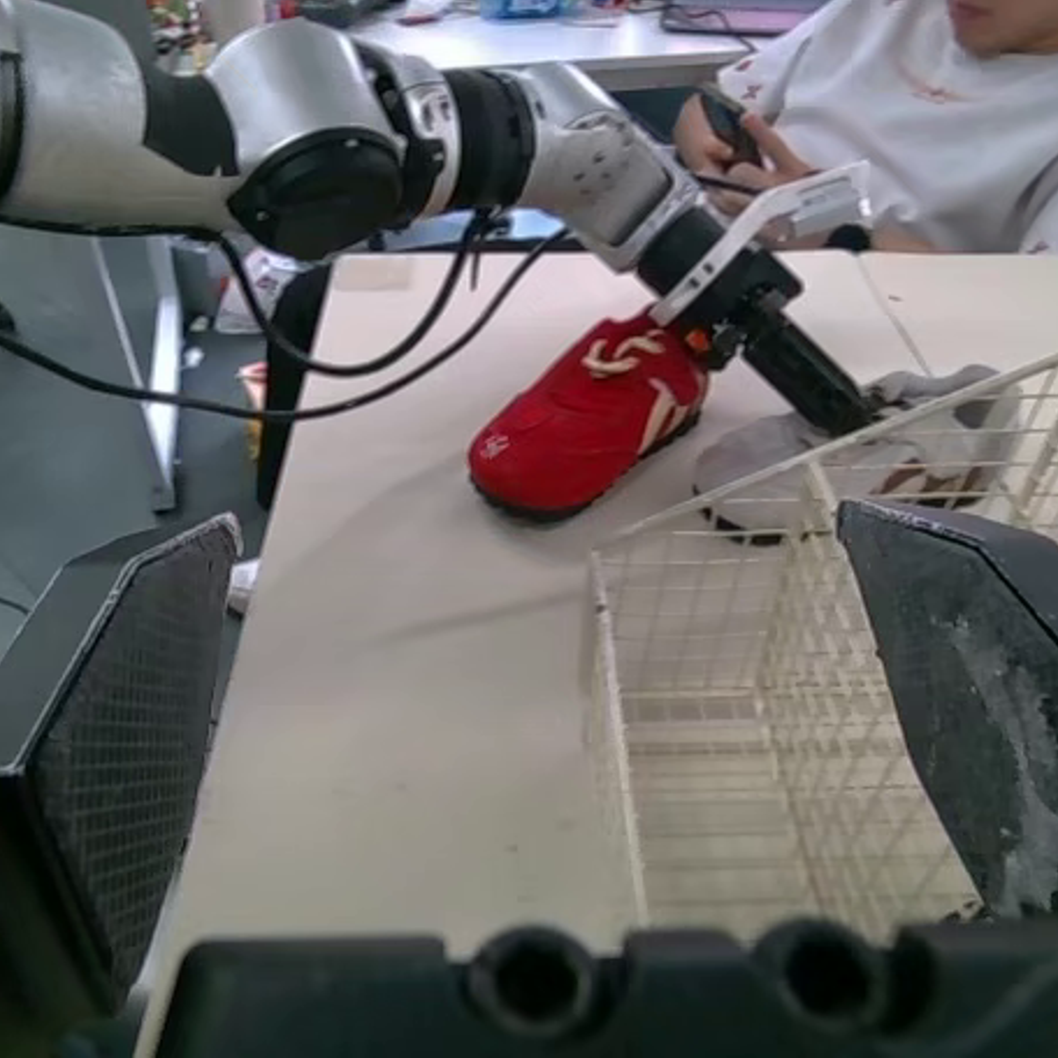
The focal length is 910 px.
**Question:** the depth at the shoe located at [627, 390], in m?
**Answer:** 0.462 m

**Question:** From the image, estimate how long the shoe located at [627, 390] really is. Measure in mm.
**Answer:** 130 mm

